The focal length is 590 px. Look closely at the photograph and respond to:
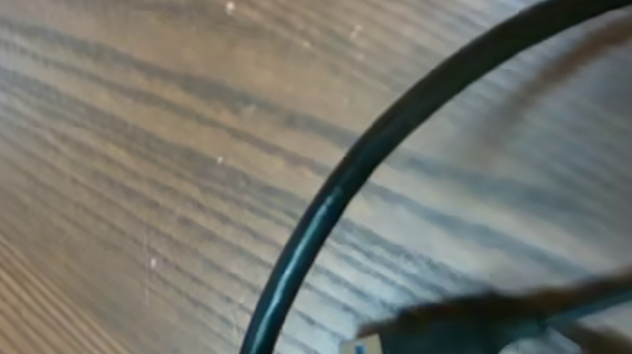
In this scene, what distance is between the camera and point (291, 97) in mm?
153

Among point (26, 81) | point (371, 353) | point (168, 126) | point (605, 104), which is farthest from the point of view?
point (26, 81)

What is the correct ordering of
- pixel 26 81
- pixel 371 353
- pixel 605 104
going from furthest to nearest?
pixel 26 81
pixel 371 353
pixel 605 104

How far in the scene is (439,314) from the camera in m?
0.14

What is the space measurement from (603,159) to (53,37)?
163 millimetres

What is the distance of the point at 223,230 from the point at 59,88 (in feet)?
0.26

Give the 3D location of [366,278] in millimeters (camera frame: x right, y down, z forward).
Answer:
(12, 26, 152)

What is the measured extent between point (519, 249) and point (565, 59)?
0.04 m

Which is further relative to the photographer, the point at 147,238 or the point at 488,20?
the point at 147,238

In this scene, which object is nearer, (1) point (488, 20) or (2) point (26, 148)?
(1) point (488, 20)

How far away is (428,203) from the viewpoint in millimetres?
141

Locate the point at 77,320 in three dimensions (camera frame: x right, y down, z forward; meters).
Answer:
(-0.089, 0.053, 0.209)

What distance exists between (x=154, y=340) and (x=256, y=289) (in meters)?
0.05

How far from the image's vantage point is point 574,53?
0.12 meters

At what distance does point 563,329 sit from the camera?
132 millimetres

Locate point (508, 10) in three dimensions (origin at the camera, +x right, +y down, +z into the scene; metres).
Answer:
(0.038, -0.034, 0.127)

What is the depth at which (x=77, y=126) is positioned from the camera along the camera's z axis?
19.2 centimetres

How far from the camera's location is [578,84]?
12.4 centimetres

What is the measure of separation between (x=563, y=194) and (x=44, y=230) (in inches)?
6.79

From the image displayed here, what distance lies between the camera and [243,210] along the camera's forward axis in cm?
16.6

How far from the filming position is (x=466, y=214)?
138mm

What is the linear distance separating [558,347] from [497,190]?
37 millimetres

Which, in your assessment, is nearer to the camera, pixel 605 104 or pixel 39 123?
pixel 605 104
